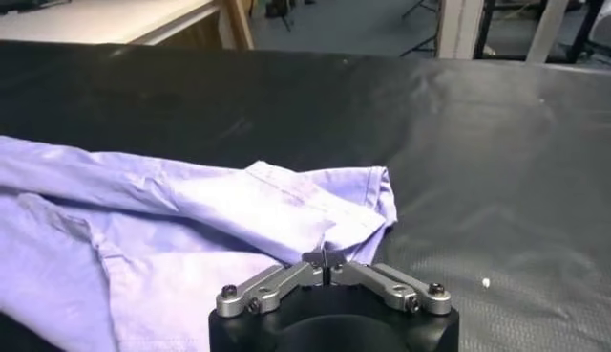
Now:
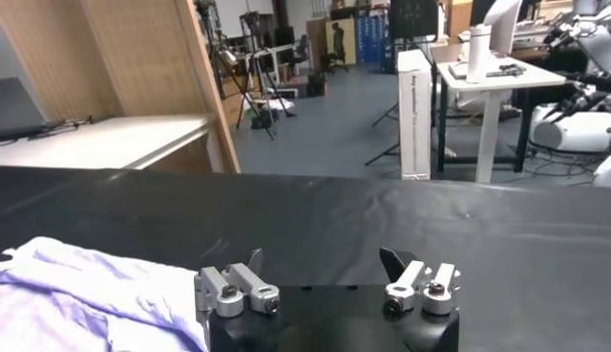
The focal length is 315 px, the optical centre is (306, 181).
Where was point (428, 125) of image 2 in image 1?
[479, 8]
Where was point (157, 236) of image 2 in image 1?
[170, 114]
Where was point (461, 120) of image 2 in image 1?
[507, 12]
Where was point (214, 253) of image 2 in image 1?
[234, 133]
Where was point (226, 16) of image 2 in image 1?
out of view
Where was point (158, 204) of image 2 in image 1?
[168, 81]
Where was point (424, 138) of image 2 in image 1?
[471, 23]
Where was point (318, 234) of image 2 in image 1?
[355, 116]
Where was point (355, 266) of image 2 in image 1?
[401, 151]
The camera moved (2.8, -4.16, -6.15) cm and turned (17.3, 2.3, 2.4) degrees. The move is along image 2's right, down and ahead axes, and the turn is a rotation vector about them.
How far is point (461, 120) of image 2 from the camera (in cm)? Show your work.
Same point in image 1: (507, 12)
Lens distortion: small
With the camera's turn undone = (507, 12) rotated by (-17.3, -2.3, -2.4) degrees = (466, 116)
Disparity in x = 466 − 461 = 5 px, too small to triangulate
Estimated depth ≈ 316.7 cm
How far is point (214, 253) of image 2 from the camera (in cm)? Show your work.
Same point in image 1: (234, 133)
Lens distortion: small
With the camera's turn undone = (234, 133) rotated by (-17.3, -2.3, -2.4) degrees = (220, 232)
Disparity in y = 232 − 253 = -21 px
Pixels from centre = 232 − 181 = 51 px
Depth = (focal length × move down − pixels from centre × move ahead) / disparity = (315 × (-4.16) − 51 × (-6.15)) / (-21) = (-1310.4 − (-313.65)) / (-21) = -996.75 / (-21) = 47.5 cm
